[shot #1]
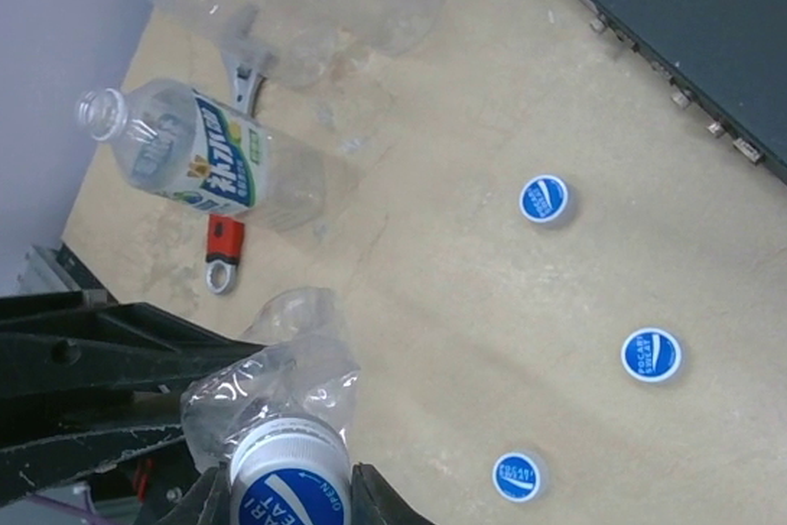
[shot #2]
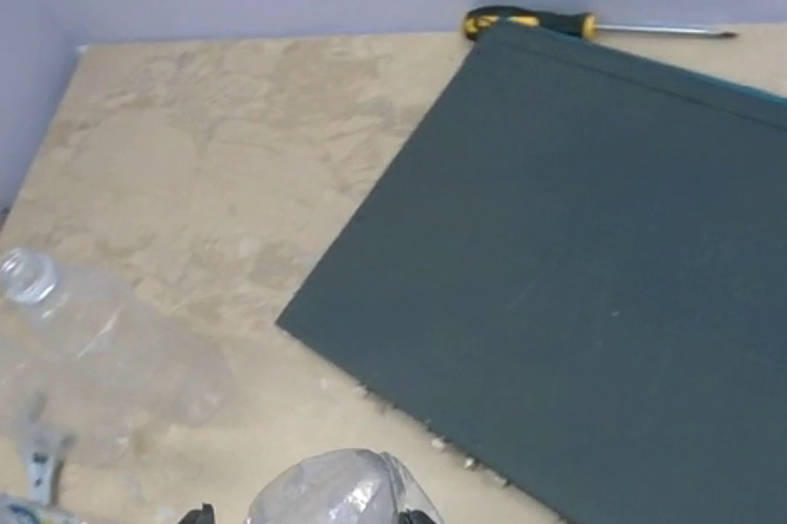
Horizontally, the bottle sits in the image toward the left.
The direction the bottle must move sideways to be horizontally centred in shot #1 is right.
